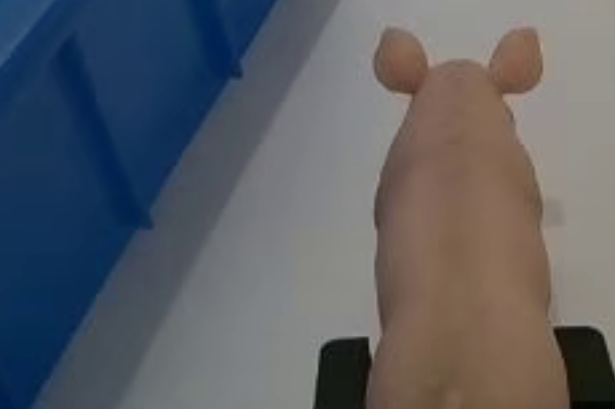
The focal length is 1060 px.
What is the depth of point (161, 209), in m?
0.226
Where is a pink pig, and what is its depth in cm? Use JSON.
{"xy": [455, 236], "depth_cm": 16.1}
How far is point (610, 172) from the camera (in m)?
0.231
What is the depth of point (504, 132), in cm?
17.6
